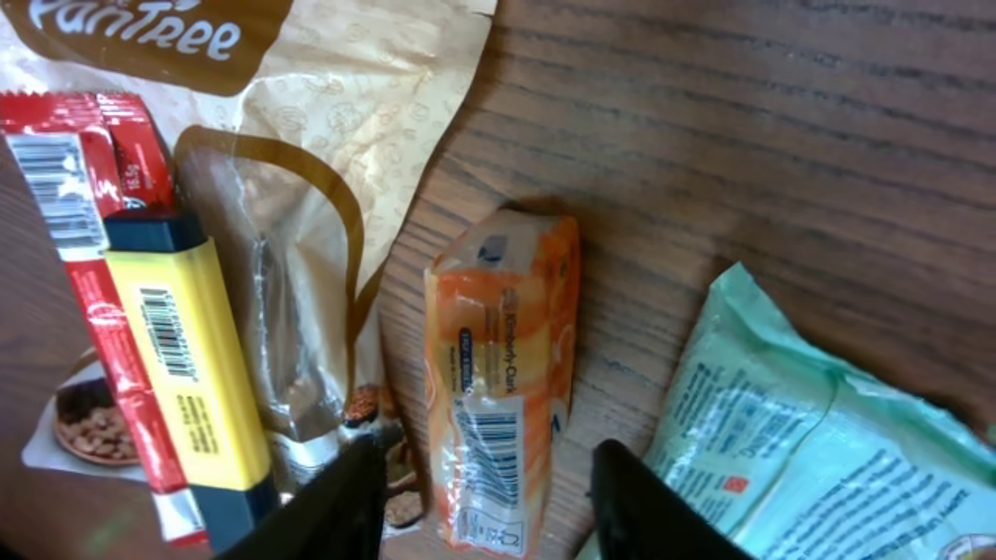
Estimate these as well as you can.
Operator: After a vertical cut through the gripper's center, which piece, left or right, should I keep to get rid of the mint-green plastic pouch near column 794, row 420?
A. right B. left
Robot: B
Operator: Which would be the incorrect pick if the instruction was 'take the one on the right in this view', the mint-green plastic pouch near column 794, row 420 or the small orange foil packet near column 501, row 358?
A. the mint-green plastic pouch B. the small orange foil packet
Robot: B
